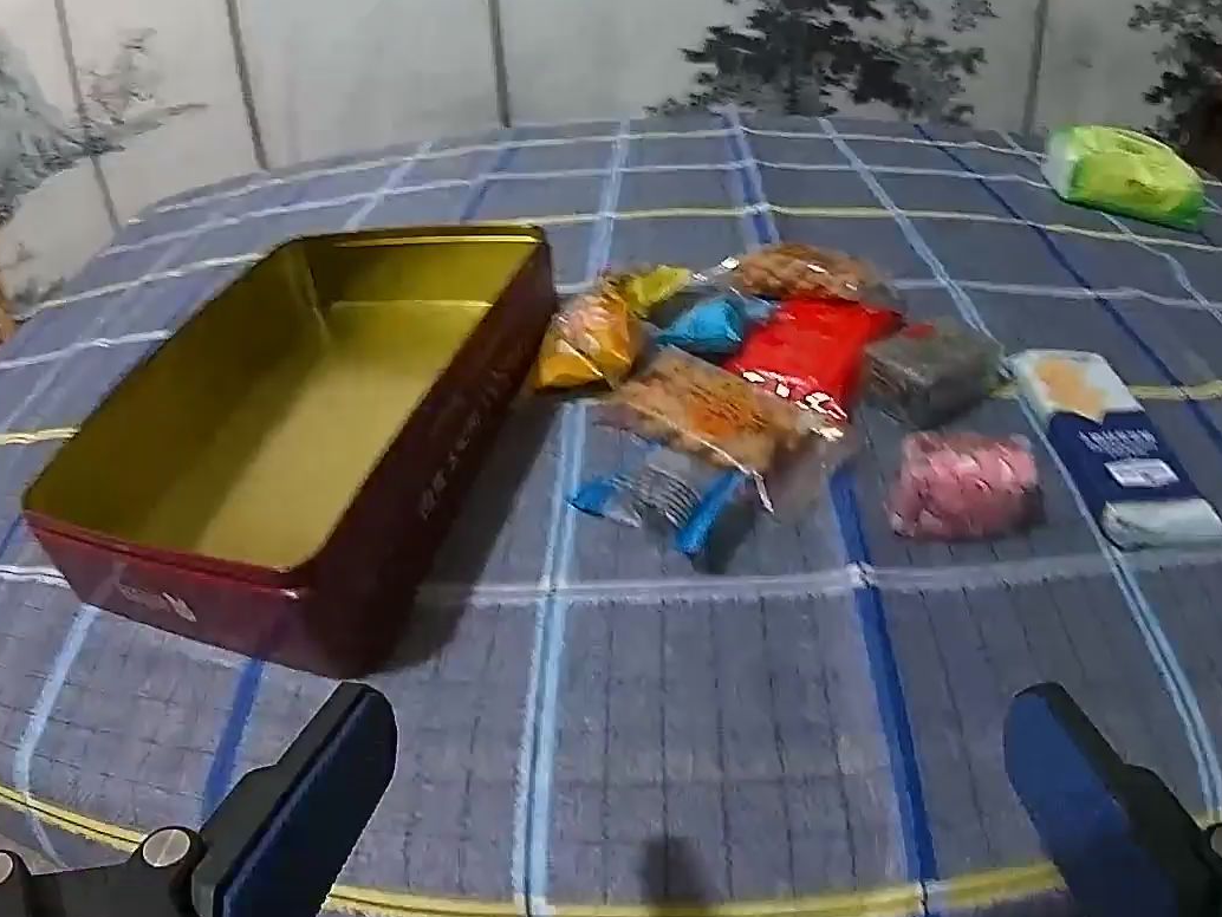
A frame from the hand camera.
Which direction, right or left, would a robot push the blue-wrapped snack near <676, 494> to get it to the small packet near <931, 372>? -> right
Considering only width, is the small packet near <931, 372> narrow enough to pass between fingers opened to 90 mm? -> yes
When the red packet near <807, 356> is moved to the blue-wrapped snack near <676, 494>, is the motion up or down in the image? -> down
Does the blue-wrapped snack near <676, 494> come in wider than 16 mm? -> yes
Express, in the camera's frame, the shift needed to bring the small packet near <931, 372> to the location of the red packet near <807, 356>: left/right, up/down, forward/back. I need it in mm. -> 48 left, 10 up, 29 forward
